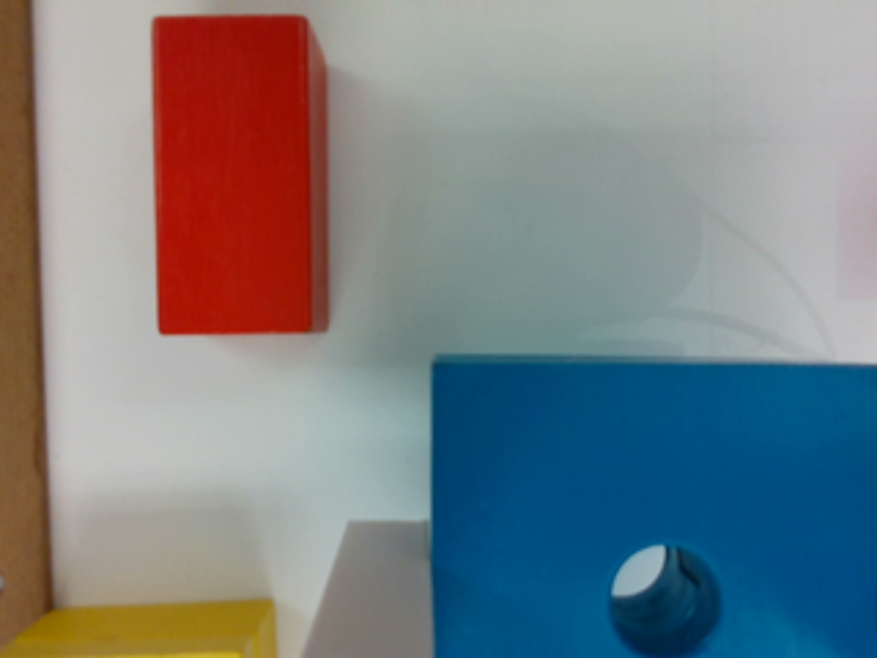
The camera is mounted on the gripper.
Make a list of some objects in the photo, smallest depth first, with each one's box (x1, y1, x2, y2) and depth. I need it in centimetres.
- red wooden block: [153, 16, 329, 334], 15.5 cm
- yellow block: [0, 600, 277, 658], 17.0 cm

